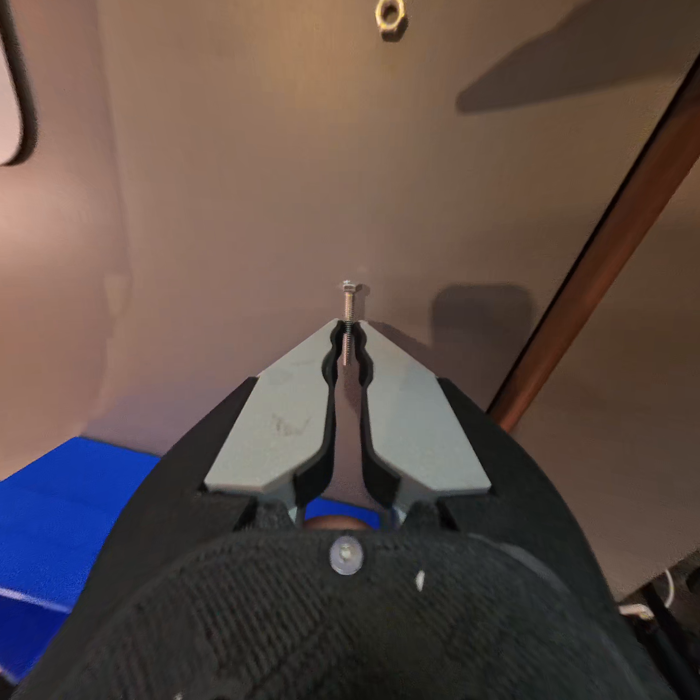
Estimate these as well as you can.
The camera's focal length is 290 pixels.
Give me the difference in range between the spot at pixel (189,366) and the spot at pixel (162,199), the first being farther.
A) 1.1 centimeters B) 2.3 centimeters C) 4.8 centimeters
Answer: C
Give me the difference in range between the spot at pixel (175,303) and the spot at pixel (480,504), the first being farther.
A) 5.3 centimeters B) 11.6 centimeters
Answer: B
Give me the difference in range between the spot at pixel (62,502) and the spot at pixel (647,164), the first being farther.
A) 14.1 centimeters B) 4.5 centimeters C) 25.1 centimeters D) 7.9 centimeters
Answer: D
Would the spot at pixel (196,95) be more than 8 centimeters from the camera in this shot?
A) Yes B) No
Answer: A
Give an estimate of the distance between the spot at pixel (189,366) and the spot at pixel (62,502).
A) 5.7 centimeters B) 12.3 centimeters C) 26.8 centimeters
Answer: B
